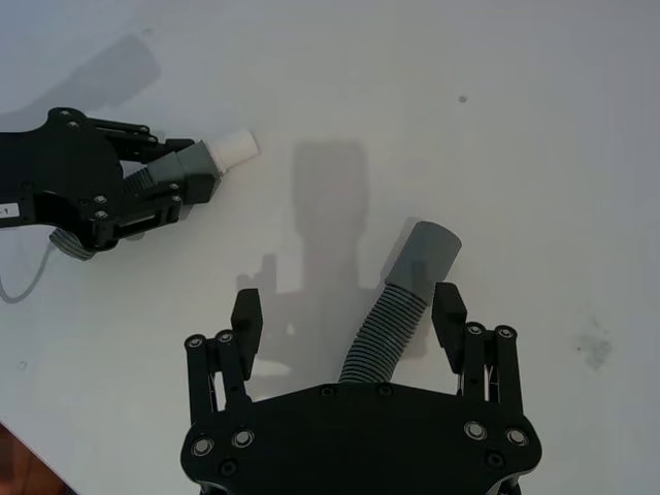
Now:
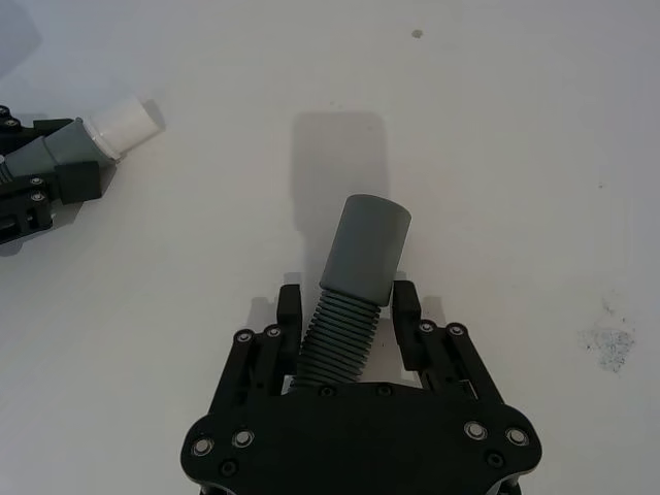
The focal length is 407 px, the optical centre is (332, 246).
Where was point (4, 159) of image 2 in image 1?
[146, 166]
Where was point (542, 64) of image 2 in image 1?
[558, 136]
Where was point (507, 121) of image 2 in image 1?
[529, 176]
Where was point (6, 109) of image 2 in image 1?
[147, 128]
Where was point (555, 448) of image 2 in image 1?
[548, 417]
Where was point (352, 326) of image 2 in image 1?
[412, 313]
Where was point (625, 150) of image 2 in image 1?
[613, 206]
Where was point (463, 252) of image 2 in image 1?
[490, 269]
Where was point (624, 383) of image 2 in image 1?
[601, 374]
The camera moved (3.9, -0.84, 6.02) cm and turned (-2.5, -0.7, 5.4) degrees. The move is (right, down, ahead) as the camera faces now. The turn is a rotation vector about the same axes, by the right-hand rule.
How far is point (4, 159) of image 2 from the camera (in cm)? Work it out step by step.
In image 1: (146, 166)
Lens distortion: small
With the camera's turn undone = (146, 166) rotated by (2.5, 0.7, -5.4) degrees = (143, 166)
Disparity in x = 143 - 4 = 139 px
Pixels from centre = 143 - 332 = -189 px
Depth = (focal length * move right - pixels from centre * move ahead) / disparity = (407 * 3.9 - (-189) * 6.02) / 139 = (1587.3 - (-1137.78)) / 139 = 2725.08 / 139 = 19.6 cm
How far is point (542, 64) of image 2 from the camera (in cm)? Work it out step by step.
In image 1: (558, 136)
Lens distortion: small
With the camera's turn undone = (558, 136) rotated by (2.5, 0.7, -5.4) degrees = (555, 94)
Disparity in y = 94 - 64 = 30 px
Pixels from centre = 94 - 246 = -152 px
Depth = (focal length * move down - pixels from centre * move ahead) / disparity = (407 * (-0.84) - (-152) * 6.02) / 30 = (-341.88 - (-915.04)) / 30 = 573.16 / 30 = 19.1 cm
